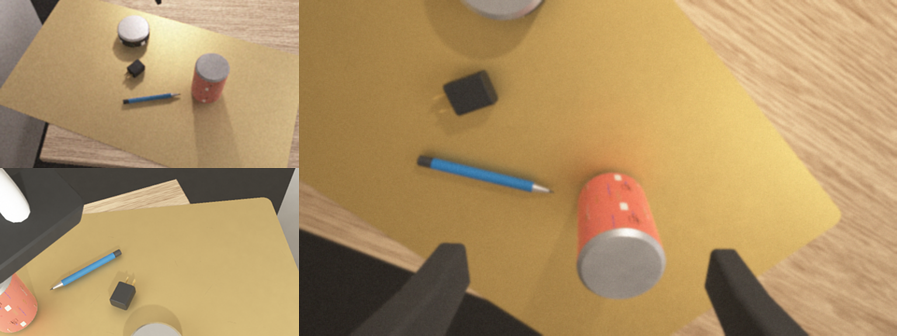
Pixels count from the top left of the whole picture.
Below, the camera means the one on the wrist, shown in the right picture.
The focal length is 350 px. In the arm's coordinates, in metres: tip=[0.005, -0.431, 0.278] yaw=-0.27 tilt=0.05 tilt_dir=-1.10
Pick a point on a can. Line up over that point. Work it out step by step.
Can: at (617, 238)
Where the gripper would land: (584, 102)
Gap right in the image ≈ 0.026 m
Gap up in the image ≈ -0.079 m
Image right, in the arm's axes = (cos(yaw), sin(yaw)) = (cos(-0.27), sin(-0.27)) = (0.964, -0.267)
Image up, in the arm's axes = (-sin(yaw), cos(yaw)) = (0.267, 0.964)
Move = gap right × image right + gap up × image up = 0.026 × (0.964, -0.267) + (-0.079) × (0.267, 0.964) = (0.004, -0.083) m
Goal = tip + move = (0.005, -0.431) + (0.004, -0.083) = (0.009, -0.514) m
Distance to move = √(0.004² + (-0.083)²) = 0.083 m
Lined up to begin with (within 0.02 m)? 0.083 ≥ 0.02, so no
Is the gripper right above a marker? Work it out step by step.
Marker: at (480, 174)
Where the gripper would land: (584, 102)
Gap right in the image ≈ -0.104 m
Gap up in the image ≈ -0.073 m
Image right, in the arm's axes = (cos(yaw), sin(yaw)) = (cos(-0.27), sin(-0.27)) = (0.964, -0.267)
Image up, in the arm's axes = (-sin(yaw), cos(yaw)) = (0.267, 0.964)
Move = gap right × image right + gap up × image up = -0.104 × (0.964, -0.267) + (-0.073) × (0.267, 0.964) = (-0.120, -0.043) m
Goal = tip + move = (0.005, -0.431) + (-0.120, -0.043) = (-0.115, -0.474) m
Distance to move = √((-0.120)² + (-0.043)²) = 0.127 m
Lined up (within 0.02 m)? 0.127 ≥ 0.02, so no
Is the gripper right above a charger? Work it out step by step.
Charger: at (469, 93)
Where the gripper would land: (584, 102)
Gap right in the image ≈ -0.102 m
Gap up in the image ≈ 0.012 m
Image right, in the arm's axes = (cos(yaw), sin(yaw)) = (cos(-0.27), sin(-0.27)) = (0.964, -0.267)
Image up, in the arm's axes = (-sin(yaw), cos(yaw)) = (0.267, 0.964)
Move = gap right × image right + gap up × image up = -0.102 × (0.964, -0.267) + 0.012 × (0.267, 0.964) = (-0.095, 0.039) m
Goal = tip + move = (0.005, -0.431) + (-0.095, 0.039) = (-0.090, -0.392) m
Distance to move = √((-0.095)² + 0.039²) = 0.103 m
Lined up (within 0.02 m)? 0.103 ≥ 0.02, so no
